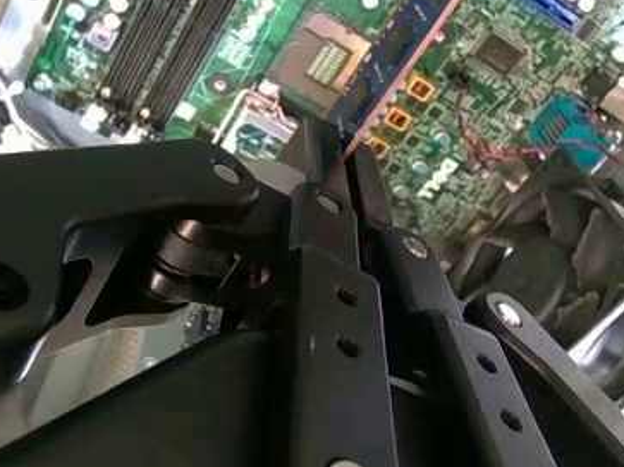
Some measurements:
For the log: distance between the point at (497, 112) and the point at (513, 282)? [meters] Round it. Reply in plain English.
I get 0.10 meters.
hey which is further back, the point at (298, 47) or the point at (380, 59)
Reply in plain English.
The point at (298, 47) is deeper.
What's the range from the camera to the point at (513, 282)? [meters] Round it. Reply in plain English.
That's 0.28 meters.
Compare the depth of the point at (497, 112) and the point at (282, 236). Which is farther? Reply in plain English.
The point at (497, 112) is the farther one.
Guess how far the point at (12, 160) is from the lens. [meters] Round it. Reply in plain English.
It's about 0.09 meters away.
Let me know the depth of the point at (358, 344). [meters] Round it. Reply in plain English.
Estimated at 0.08 meters.
